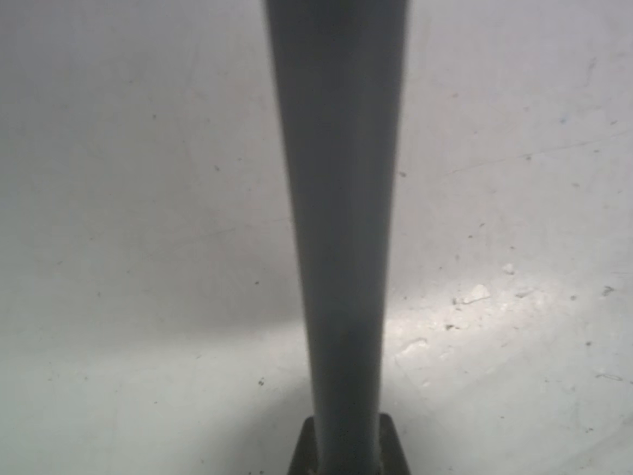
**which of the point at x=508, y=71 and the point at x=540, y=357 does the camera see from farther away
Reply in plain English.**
Ranking the point at x=508, y=71 and the point at x=540, y=357 by depth, the farther comes out as the point at x=540, y=357.

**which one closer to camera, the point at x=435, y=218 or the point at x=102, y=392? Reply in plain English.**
Comparing the point at x=435, y=218 and the point at x=102, y=392, the smaller distance from the camera belongs to the point at x=435, y=218.

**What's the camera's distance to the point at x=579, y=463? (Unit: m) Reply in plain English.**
The photo places the point at x=579, y=463 at a depth of 0.138 metres.

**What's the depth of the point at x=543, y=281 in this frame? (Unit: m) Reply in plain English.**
From the viewpoint of this photo, the point at x=543, y=281 is 0.119 metres away.

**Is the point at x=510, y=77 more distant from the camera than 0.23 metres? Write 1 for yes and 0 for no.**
0

